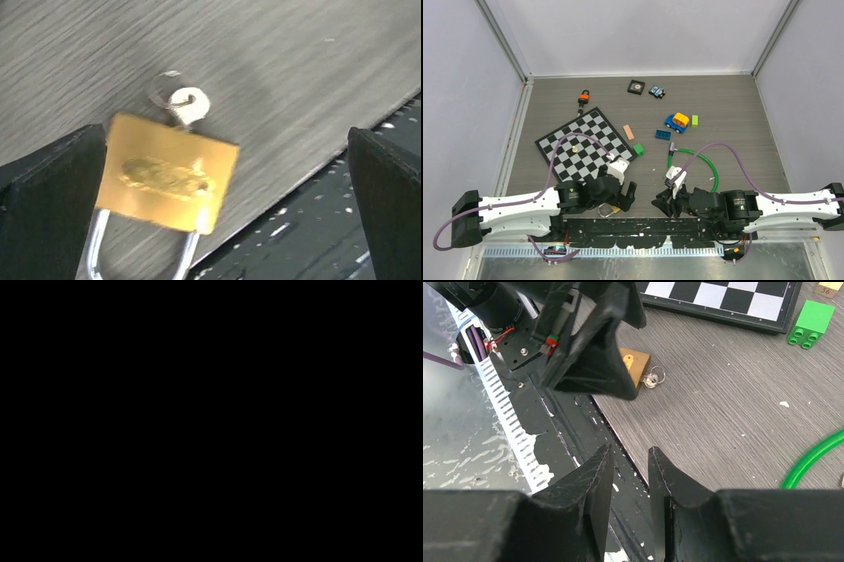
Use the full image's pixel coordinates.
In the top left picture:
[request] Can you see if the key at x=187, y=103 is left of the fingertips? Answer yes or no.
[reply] Yes.
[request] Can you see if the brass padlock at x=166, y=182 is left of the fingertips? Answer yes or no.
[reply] Yes.
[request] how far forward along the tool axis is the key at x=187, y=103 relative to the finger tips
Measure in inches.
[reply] In the gripper's forward direction, the gap from the tips to the key at x=187, y=103 measures 2.2in.
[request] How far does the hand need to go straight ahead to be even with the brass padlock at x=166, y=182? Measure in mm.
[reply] Counting only the direction the gripper points, the brass padlock at x=166, y=182 is ahead of the jaw tips by 16mm.
